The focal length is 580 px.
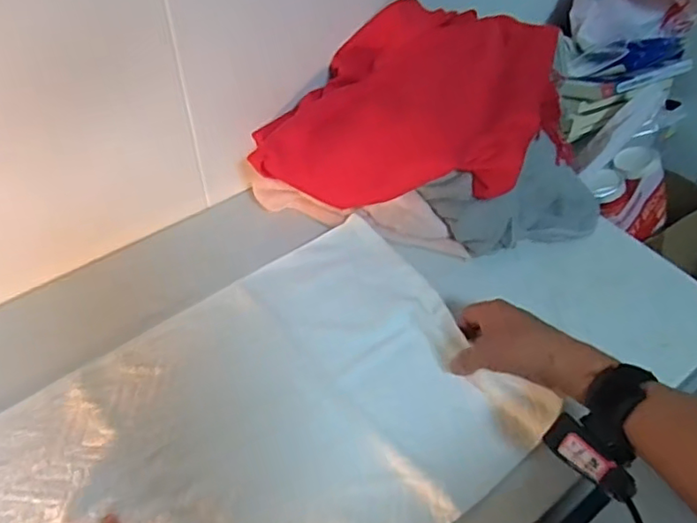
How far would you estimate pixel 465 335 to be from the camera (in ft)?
1.901

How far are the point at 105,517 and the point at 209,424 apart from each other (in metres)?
0.113

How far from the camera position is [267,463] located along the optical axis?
51.6 centimetres

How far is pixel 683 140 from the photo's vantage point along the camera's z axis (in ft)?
3.272

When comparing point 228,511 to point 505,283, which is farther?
point 505,283

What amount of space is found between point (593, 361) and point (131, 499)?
396mm

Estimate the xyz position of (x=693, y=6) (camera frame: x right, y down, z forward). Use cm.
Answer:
(48.3, -35.7, 82.8)

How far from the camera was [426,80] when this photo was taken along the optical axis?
0.605 metres

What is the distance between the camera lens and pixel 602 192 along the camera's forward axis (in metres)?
0.767

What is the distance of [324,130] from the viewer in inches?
24.44

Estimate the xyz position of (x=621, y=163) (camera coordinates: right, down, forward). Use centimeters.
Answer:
(38.1, -13.6, 81.9)

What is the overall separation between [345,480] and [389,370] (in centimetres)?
11.9

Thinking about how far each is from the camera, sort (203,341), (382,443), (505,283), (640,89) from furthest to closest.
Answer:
(640,89)
(505,283)
(203,341)
(382,443)

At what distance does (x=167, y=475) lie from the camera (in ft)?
1.650

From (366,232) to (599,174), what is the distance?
33.6cm

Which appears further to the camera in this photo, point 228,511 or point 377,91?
point 377,91

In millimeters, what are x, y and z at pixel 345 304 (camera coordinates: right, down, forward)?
(-3, 47, 634)

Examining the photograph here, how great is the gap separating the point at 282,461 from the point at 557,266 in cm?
38.1

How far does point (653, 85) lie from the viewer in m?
0.807

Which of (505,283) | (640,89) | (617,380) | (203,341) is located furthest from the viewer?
(640,89)

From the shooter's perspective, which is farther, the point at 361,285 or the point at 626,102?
the point at 626,102

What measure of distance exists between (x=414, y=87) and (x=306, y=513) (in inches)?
16.48

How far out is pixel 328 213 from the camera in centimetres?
69.2
